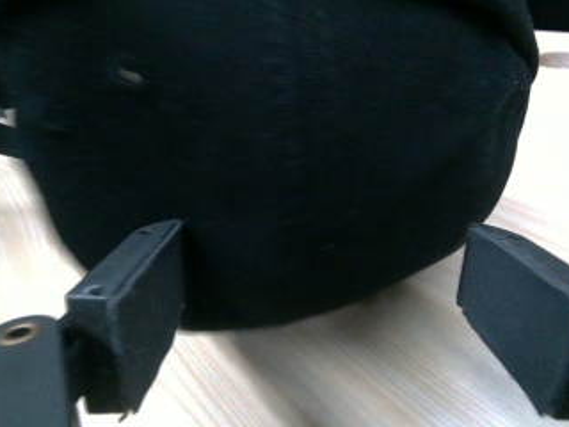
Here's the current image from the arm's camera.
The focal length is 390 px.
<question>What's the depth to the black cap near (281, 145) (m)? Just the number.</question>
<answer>0.102</answer>
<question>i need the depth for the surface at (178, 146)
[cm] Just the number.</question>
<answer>10.7</answer>
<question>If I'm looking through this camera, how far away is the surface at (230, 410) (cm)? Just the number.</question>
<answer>16.0</answer>
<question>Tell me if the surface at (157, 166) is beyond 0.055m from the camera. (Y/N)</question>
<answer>Y</answer>
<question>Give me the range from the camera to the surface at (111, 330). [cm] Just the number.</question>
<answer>6.2</answer>
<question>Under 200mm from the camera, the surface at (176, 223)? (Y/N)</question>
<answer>Y</answer>
